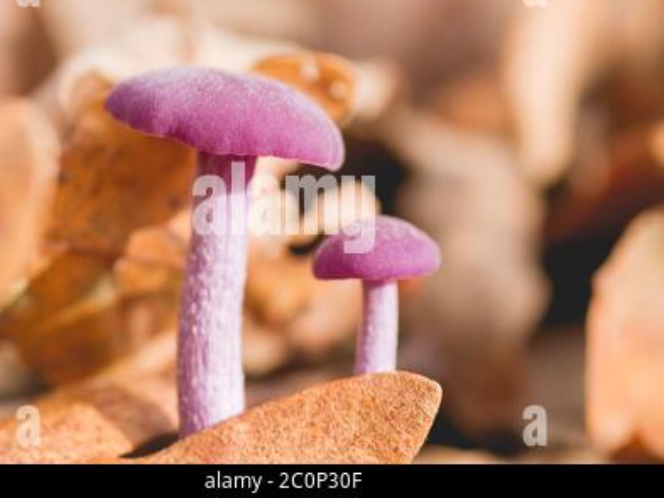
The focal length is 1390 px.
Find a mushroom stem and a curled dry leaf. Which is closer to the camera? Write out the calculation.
Mushroom stem: at (215, 294), depth ≈ 19.3 cm
Curled dry leaf: at (218, 53), depth ≈ 24.3 cm
Comparison: 19.3 < 24.3
Answer: mushroom stem
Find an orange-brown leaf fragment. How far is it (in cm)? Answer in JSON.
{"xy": [323, 426], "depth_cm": 17.8}
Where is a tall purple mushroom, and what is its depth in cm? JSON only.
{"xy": [222, 240], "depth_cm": 19.3}
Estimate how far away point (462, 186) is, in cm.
28.1
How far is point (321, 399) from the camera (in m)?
0.180
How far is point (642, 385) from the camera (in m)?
0.222
